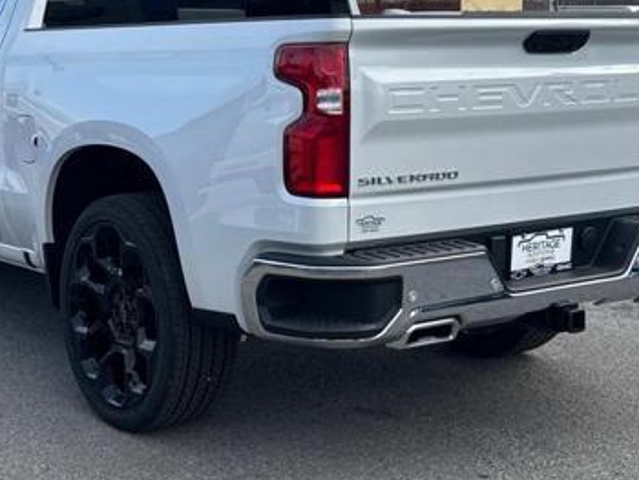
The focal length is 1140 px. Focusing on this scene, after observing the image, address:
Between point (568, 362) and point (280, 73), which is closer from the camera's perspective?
point (280, 73)

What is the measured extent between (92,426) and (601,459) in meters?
1.91

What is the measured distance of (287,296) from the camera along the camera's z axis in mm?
3557

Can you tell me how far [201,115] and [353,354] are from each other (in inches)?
79.8

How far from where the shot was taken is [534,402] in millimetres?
4813

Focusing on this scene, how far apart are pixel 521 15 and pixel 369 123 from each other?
0.70m

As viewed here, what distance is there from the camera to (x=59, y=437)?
170 inches

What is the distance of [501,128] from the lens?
149 inches

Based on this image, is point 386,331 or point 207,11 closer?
point 386,331

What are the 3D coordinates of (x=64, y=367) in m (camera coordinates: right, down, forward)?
(-1.16, 0.58, 5.18)

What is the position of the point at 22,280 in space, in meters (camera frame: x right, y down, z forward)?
(-1.79, 0.24, 6.86)

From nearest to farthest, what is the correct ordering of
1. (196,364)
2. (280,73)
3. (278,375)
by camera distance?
(280,73)
(196,364)
(278,375)

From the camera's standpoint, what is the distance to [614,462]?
166 inches

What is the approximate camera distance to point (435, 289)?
141 inches

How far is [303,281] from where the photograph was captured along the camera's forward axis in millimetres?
3490

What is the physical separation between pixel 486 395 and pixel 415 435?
577 mm

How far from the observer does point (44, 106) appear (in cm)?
450

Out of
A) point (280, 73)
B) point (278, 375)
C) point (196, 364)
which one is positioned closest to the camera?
point (280, 73)

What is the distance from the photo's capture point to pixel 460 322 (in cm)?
368

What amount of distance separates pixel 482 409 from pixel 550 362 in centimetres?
76

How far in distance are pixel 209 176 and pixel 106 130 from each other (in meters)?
0.63

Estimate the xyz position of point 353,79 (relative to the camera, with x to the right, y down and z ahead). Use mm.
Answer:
(101, -481, 3400)
